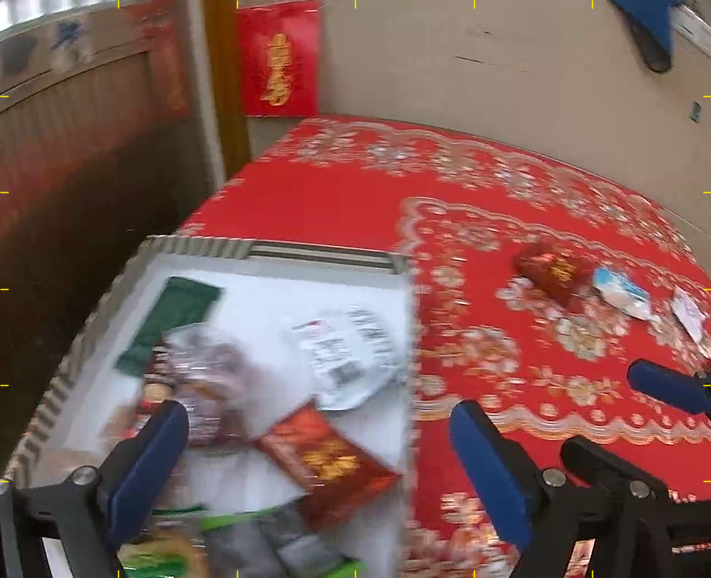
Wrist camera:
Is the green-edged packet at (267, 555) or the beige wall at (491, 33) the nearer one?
green-edged packet

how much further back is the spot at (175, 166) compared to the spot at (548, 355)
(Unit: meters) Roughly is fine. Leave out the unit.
0.33

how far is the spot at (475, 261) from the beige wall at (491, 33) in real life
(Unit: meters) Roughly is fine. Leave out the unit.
0.50

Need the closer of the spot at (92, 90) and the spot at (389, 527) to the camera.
spot at (389, 527)

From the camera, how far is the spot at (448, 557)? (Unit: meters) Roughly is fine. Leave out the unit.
0.14

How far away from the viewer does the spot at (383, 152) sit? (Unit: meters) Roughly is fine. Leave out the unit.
0.50

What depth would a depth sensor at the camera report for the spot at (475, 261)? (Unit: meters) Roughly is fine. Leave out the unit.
0.32

